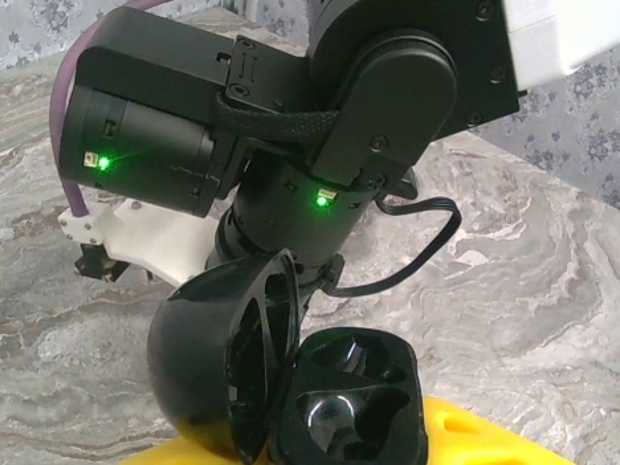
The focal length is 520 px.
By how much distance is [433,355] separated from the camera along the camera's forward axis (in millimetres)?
403

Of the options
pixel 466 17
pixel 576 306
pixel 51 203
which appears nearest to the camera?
pixel 466 17

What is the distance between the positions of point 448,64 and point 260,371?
118 mm

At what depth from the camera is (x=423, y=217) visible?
526mm

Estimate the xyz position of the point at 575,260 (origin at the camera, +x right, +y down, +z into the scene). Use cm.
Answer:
(27.7, 2.9, 52.8)

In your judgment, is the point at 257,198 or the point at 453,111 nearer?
the point at 453,111

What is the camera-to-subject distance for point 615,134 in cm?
65.0

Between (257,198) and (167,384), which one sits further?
(257,198)

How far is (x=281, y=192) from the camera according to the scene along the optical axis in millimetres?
214

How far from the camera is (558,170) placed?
0.713m

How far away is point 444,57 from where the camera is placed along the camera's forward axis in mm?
157

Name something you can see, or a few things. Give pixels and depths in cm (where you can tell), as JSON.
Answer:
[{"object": "black charging case", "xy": [361, 452]}, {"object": "marbled table", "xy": [539, 280], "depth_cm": 49.3}]

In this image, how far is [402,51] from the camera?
0.496 ft

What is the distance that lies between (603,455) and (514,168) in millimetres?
363

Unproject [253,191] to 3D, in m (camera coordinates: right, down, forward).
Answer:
(-0.024, -0.018, 0.226)

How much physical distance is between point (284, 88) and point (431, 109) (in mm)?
64

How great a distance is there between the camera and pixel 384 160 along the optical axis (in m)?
0.181

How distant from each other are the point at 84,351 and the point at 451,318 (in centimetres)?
28.3
